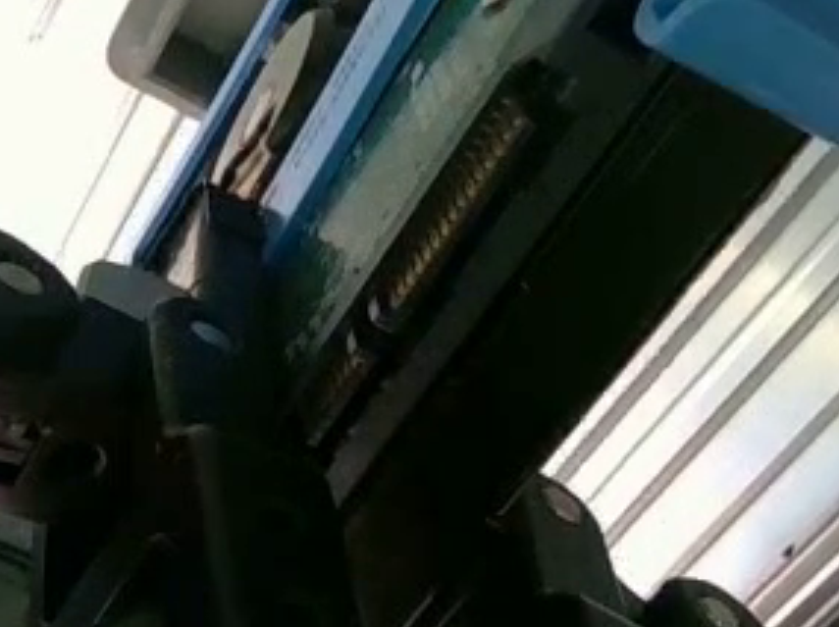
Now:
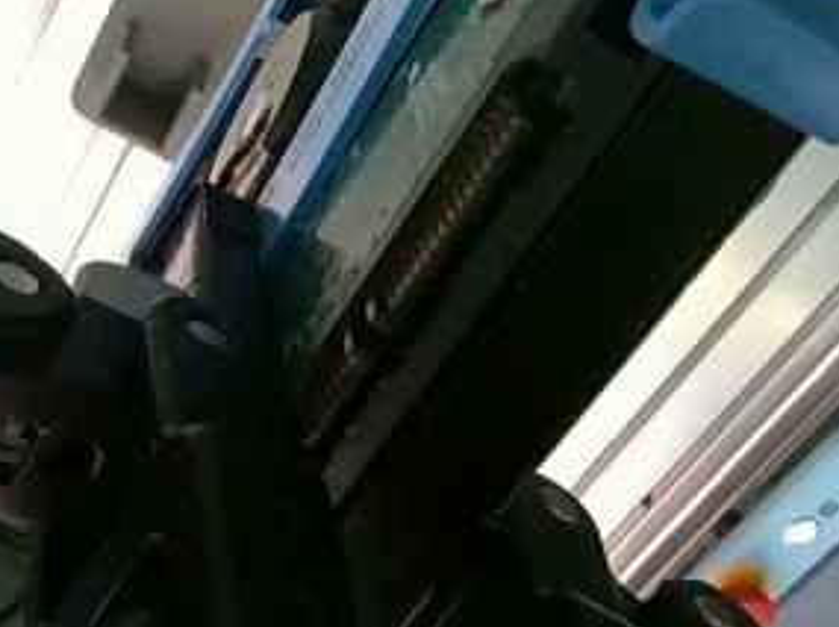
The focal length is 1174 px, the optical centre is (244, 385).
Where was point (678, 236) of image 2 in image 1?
on the gripper
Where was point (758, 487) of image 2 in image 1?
out of view
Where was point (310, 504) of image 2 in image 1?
on the gripper
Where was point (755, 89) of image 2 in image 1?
on the gripper
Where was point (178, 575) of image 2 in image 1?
on the gripper
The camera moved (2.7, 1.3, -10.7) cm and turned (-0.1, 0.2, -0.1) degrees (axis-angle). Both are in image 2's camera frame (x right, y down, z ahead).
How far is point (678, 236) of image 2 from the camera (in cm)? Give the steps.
In image 1: it moves with the camera, so can't triangulate
Depth ≈ 10.0 cm
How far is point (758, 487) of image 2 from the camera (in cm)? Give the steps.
In image 1: out of view, so can't triangulate
Depth ≈ 63.6 cm
